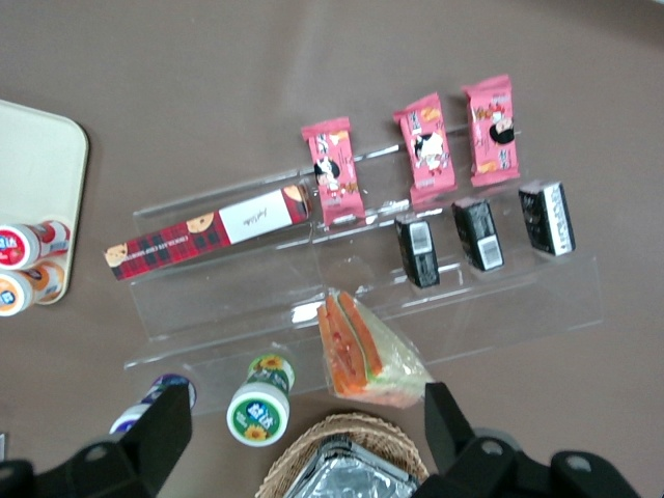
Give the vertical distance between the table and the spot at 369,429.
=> about 5 centimeters
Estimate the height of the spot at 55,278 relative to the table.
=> about 2 centimeters
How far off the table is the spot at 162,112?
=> about 0 centimeters
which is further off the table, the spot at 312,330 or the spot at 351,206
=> the spot at 312,330
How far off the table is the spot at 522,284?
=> about 15 centimeters
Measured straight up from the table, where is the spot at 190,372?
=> about 15 centimeters
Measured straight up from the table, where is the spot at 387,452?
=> about 4 centimeters
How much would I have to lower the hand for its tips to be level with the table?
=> about 41 centimeters
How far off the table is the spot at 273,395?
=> about 23 centimeters
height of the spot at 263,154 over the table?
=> about 0 centimeters
